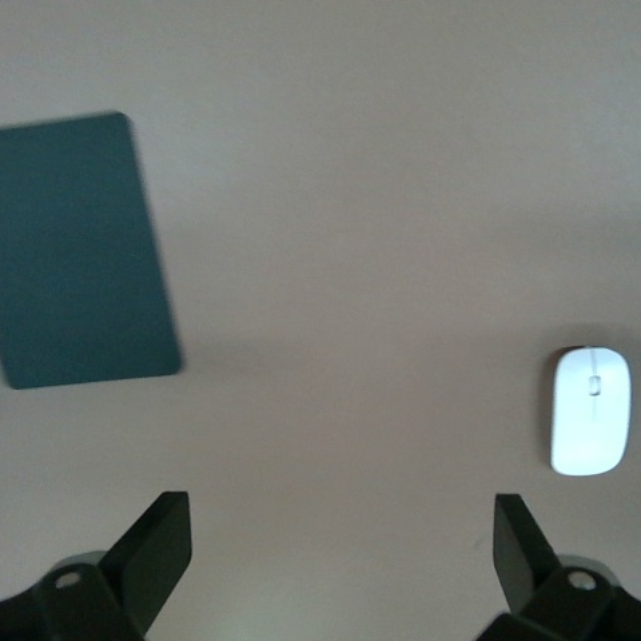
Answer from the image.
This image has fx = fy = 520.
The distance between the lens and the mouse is 0.404 metres.
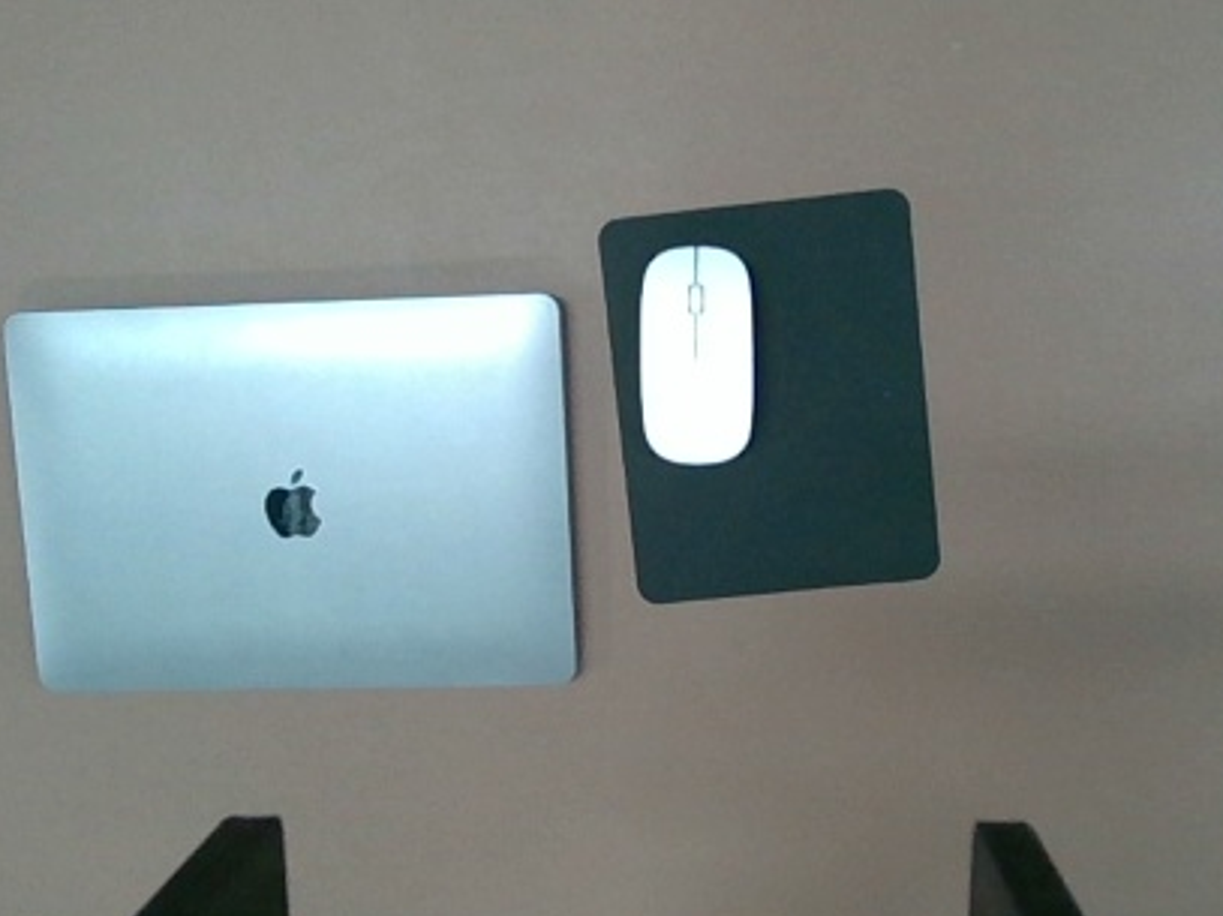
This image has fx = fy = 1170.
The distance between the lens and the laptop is 0.633 metres.
